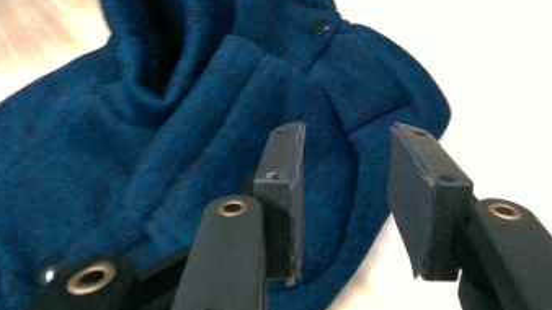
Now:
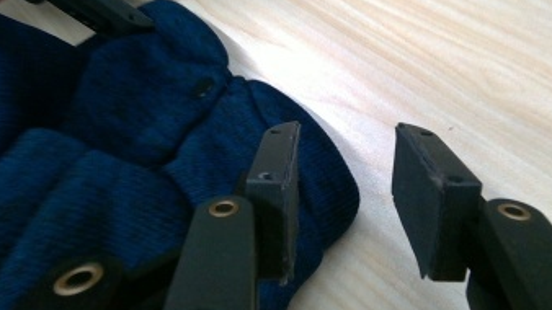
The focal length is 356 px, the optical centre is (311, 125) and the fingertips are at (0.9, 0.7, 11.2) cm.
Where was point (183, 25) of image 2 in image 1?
out of view
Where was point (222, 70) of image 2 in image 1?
[335, 14]
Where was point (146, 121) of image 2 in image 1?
[281, 50]
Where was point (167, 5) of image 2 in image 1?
out of view
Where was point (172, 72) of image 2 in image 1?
[289, 12]
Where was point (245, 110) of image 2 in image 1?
[359, 44]
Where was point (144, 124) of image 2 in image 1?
[280, 52]
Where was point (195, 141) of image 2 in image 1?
[323, 68]
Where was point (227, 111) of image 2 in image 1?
[344, 45]
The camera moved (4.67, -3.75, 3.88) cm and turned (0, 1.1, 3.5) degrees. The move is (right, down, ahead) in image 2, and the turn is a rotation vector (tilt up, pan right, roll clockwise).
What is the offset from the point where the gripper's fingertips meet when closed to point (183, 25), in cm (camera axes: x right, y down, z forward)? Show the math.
In image 1: out of view, so can't triangulate
Depth ≈ 17.6 cm
Right of the camera = (x − centre x) × depth / focal length = (183 − 311) × 17.6 / 356 = -6.3 cm
Down from the camera = (y − centre y) × depth / focal length = (25 − 125) × 17.6 / 356 = -4.9 cm
Offset = (right, down, depth) − fingertips = (-6.3, -4.9, 17.6) − (0.9, 0.7, 11.2) = (-7.2, -5.6, 6.4) cm
Would the fingertips close on that exact spot? no
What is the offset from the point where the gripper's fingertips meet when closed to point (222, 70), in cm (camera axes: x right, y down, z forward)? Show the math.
In image 1: (335, 14)
Lens distortion: small
Corrected for the turn = (335, 14) rotated by (0, -1.1, -3.5) degrees = (321, 13)
Parallax in x = 321 − 222 = 99 px
Pixels from centre = 321 − 311 = 10 px
Depth = (focal length × move right − pixels from centre × move ahead) / parallax = (356 × 4.67 − 10 × 3.88) / 99 = (1662.52 − 38.8) / 99 = 1623.72 / 99 = 16.4 cm
Right of the camera = (x − centre x) × depth / focal length = (222 − 311) × 16.4 / 356 = -4.1 cm
Down from the camera = (y − centre y) × depth / focal length = (70 − 125) × 16.4 / 356 = -2.5 cm
Offset = (right, down, depth) − fingertips = (-4.1, -2.5, 16.4) − (0.9, 0.7, 11.2) = (-5.0, -3.2, 5.2) cm
Would the fingertips close on that exact spot? no
